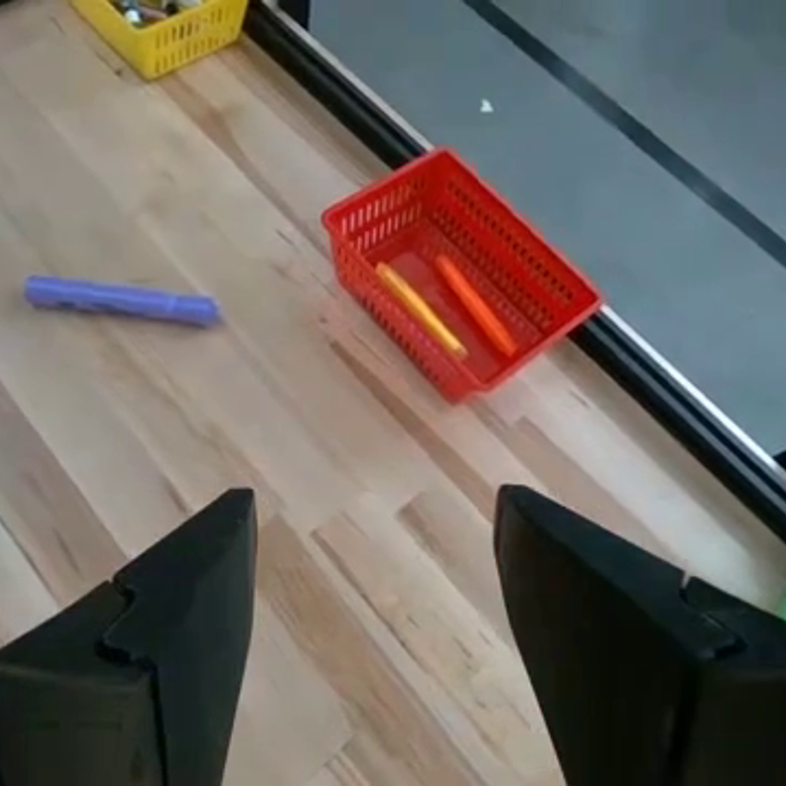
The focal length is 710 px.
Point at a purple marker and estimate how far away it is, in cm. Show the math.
Location: (53, 293)
Edge pixels: (24, 289), (217, 311)
Apparent size = sqrt((217 - 24)^2 + (311 - 289)^2) = 194 px
Physical size ≈ 12.2 cm
Distance from the camera = focal length * physical size / apparent size = 710 * 12.2 / 194 = 44.6 cm
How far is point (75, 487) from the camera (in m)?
0.41
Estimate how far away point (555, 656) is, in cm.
8.5
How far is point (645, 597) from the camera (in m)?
0.07
